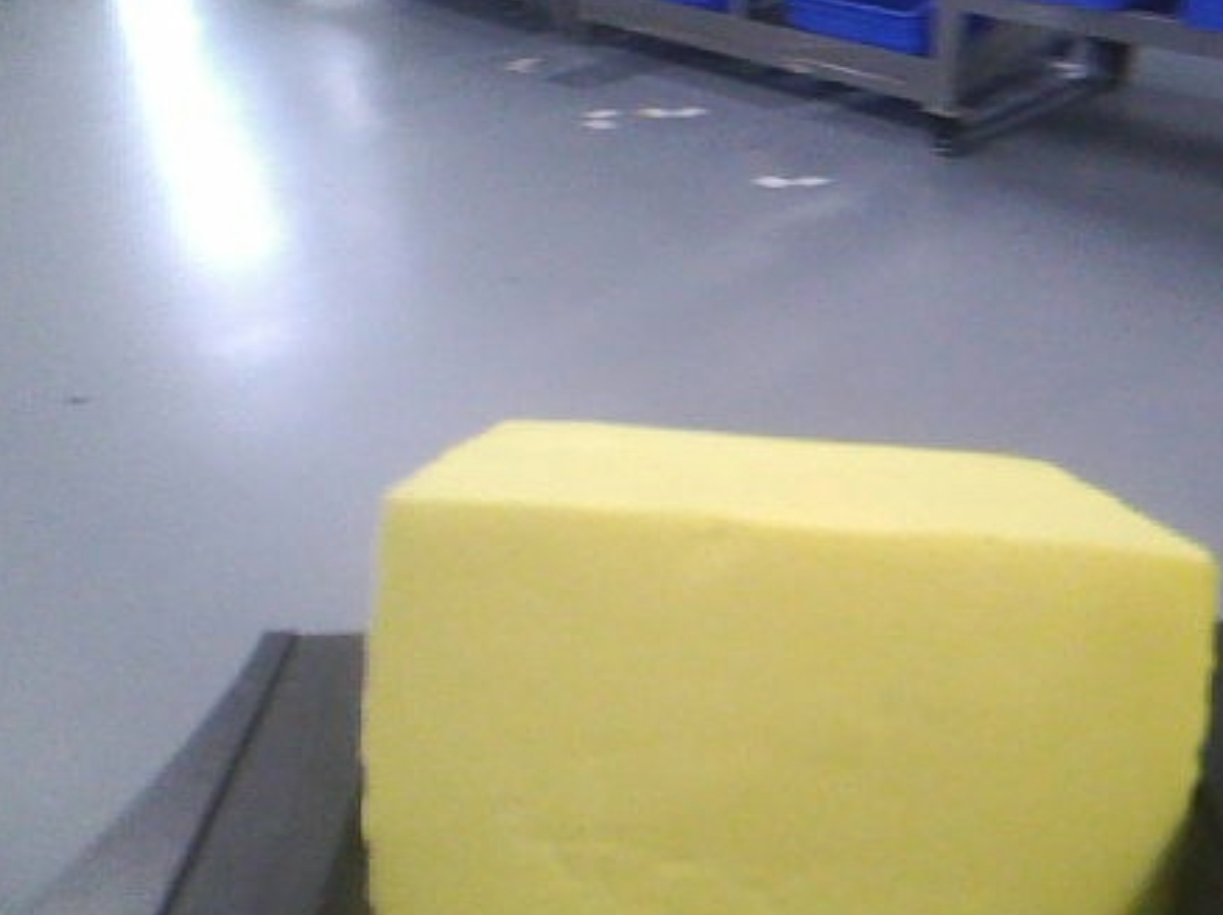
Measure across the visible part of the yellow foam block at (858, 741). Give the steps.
Actual span ≈ 5.5 cm
Edge pixels: (362, 741), (1204, 741)
Span in pixels = 1204 - 362 = 842 px
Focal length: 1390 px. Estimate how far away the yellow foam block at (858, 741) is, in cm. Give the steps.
Distance = focal length · actual span / span in pixels = 1390 · 5.5 / 842 = 9.1 cm
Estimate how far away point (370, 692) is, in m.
0.091
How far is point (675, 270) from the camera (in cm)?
246.9
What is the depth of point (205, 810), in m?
0.090
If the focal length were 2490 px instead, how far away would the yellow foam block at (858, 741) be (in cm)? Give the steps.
Distance = focal length · actual span / span in pixels = 2490 · 5.5 / 842 = 16.3 cm
